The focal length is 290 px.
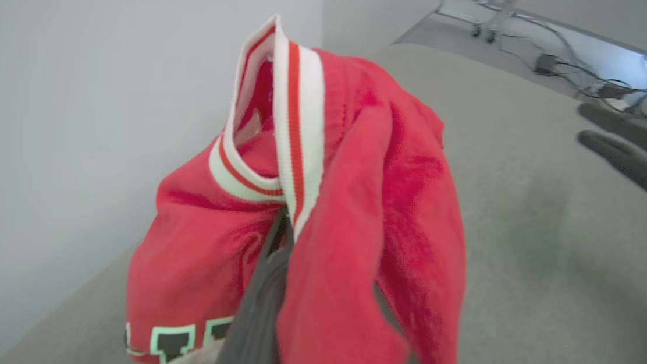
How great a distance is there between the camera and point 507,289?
28.3 centimetres

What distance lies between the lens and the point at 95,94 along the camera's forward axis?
0.284m

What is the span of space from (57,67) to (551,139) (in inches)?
23.45

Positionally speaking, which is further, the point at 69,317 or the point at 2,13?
the point at 69,317

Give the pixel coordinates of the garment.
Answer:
(360, 188)

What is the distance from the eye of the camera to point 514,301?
0.277 metres

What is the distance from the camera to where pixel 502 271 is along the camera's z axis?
0.293 meters

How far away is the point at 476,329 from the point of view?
26.1 centimetres

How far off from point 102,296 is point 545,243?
46.5cm

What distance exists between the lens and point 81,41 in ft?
0.816

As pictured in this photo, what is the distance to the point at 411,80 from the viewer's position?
492mm

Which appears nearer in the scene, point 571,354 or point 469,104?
point 571,354

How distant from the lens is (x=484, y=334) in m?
0.259

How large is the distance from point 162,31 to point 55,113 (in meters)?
0.138

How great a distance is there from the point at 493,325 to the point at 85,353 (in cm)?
37.0

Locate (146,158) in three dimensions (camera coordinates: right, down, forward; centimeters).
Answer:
(-23.8, -3.1, 37.4)

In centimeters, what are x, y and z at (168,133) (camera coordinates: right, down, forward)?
(-21.0, -6.5, 37.7)
